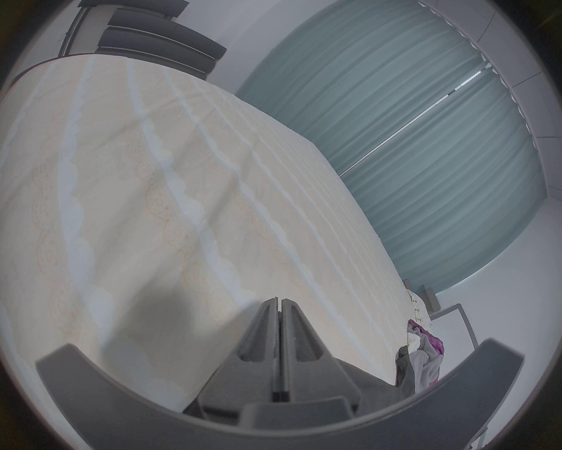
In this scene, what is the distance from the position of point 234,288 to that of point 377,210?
1.54m

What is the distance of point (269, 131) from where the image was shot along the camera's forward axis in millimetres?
392

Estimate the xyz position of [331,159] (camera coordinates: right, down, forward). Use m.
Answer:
(0.496, -0.632, 1.375)

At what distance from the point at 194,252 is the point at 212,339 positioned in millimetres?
56

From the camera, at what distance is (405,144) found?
1.04m

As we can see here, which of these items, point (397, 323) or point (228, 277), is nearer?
point (228, 277)

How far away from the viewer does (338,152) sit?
4.369 ft

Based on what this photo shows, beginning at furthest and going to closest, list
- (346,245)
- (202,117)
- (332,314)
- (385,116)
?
(385,116) > (346,245) > (202,117) > (332,314)

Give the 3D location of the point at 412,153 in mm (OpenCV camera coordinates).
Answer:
(1188, -641, 1028)

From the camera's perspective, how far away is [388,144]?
3.636 feet

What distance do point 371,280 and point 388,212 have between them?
4.016 feet

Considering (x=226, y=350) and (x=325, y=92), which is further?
(x=325, y=92)

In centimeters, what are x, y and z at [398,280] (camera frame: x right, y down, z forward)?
(82.1, 39.1, 85.8)

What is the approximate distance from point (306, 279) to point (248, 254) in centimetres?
7.7

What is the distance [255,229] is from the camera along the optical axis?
149 millimetres

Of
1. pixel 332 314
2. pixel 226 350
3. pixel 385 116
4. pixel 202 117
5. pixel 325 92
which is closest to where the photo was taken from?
pixel 226 350

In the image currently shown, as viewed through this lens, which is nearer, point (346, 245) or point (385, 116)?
point (346, 245)

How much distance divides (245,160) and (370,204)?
1432 millimetres

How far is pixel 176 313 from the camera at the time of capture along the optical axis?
0.218 feet

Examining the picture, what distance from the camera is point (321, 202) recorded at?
0.35 m

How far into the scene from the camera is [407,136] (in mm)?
1008

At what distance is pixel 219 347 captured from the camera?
7.2 centimetres

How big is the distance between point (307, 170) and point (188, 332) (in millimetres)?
454
